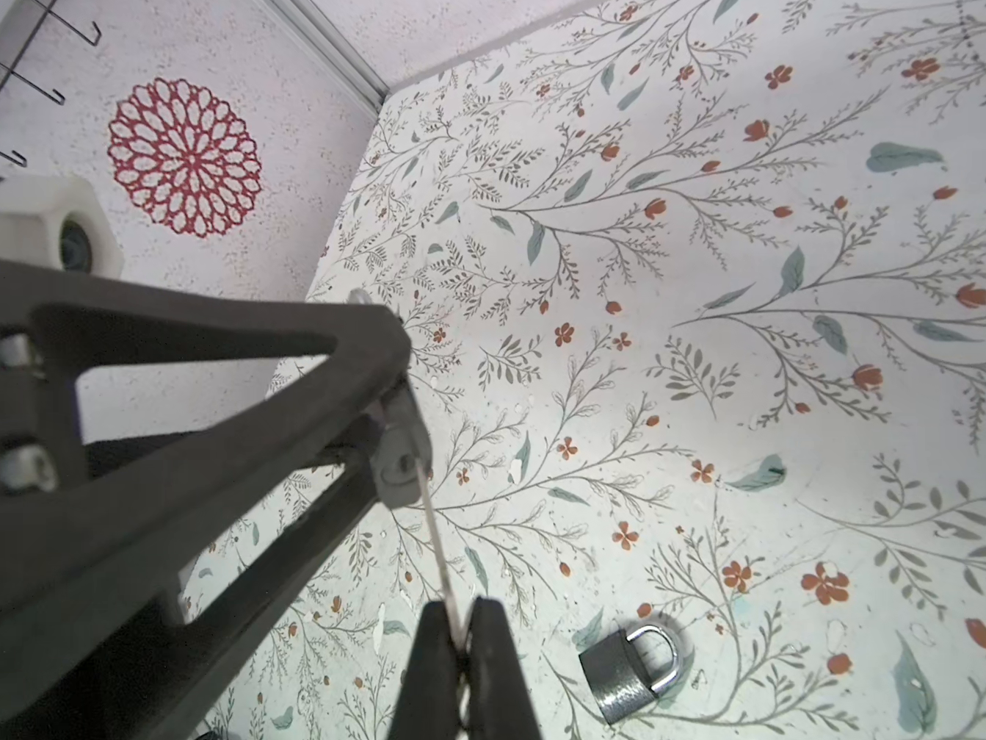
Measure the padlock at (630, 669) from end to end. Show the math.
Real span ≈ 4.8 cm
Opposite edges: (591, 689), (677, 646)
Apparent span = sqrt((677 - 591)^2 + (689 - 646)^2) = 96 px
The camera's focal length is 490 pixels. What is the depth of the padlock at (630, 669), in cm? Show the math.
Distance from the camera = focal length * real span / apparent span = 490 * 4.8 / 96 = 24.5 cm
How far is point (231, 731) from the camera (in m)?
0.423
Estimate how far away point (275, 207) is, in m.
0.679
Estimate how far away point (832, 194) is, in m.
0.281
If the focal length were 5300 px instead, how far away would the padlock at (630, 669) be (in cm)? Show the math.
Distance from the camera = focal length * real span / apparent span = 5300 * 4.8 / 96 = 265.0 cm
